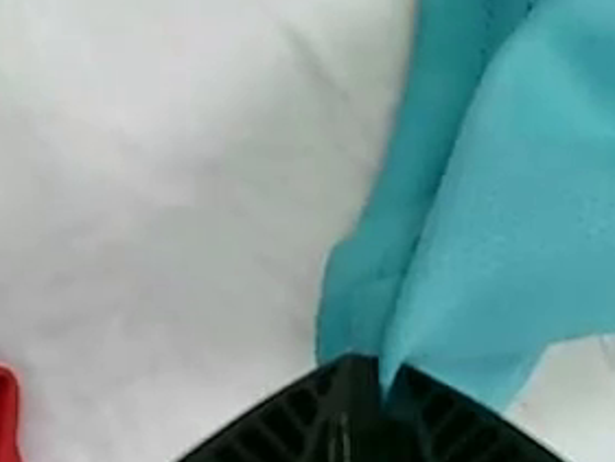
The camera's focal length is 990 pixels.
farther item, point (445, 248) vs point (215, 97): point (215, 97)
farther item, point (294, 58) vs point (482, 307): point (294, 58)
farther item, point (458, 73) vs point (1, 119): point (1, 119)
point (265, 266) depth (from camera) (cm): 19.5
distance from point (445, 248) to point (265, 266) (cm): 4.7
